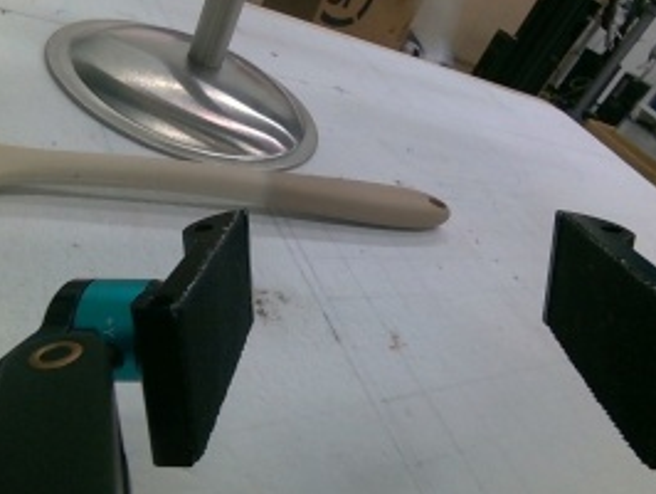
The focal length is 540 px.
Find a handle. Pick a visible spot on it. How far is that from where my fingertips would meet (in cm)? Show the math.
Where the fingertips would meet: at (396, 261), depth ~ 11.4 cm
Handle: at (381, 206), depth ~ 26.9 cm
Ahead = object depth - fingertip depth = 26.9 - 11.4 = 15.5 cm
Right of the fingertips ~ 0.6 cm
Down from the fingertips ~ -1.8 cm
Straight-line distance = sqrt(ahead**2 + right**2 + down**2) = sqrt(15.5**2 + 0.6**2 + (-1.8)**2) = 15.6 cm
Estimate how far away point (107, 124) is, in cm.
23.8
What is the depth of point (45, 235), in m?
0.175
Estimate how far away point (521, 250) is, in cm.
33.9
